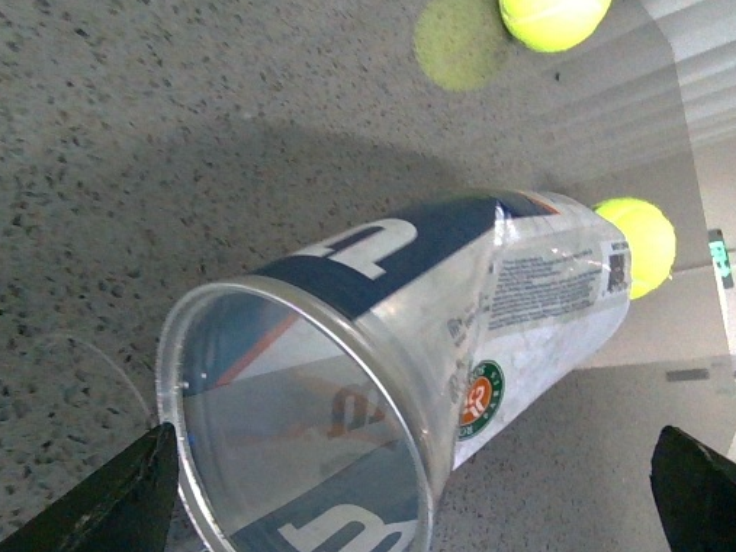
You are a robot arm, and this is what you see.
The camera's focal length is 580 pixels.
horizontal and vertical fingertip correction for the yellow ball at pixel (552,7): 0.108 m right, then 0.063 m up
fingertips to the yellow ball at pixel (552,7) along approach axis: 0.312 m
